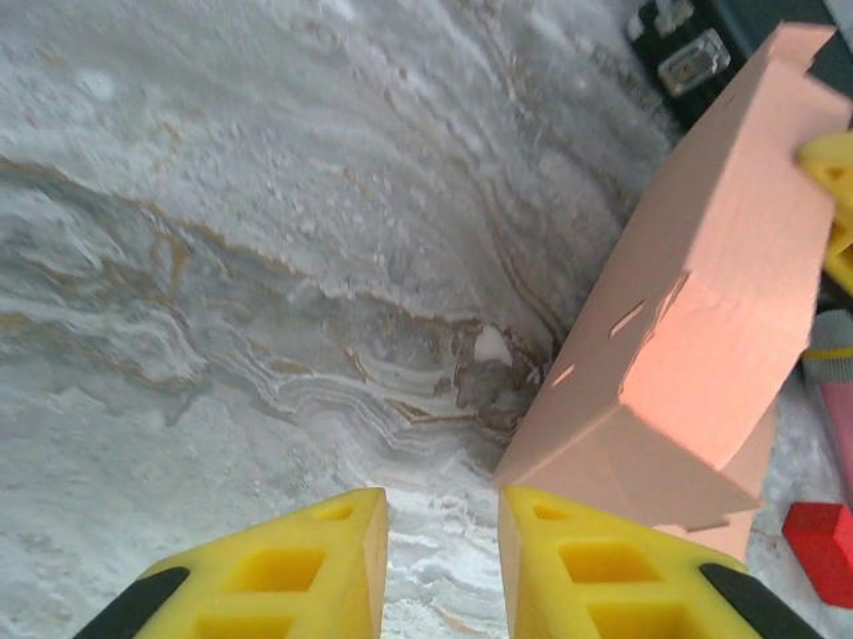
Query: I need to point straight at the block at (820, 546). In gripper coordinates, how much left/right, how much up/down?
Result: 23.5 cm to the right / 19.1 cm down
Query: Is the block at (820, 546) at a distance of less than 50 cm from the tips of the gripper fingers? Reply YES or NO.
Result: YES
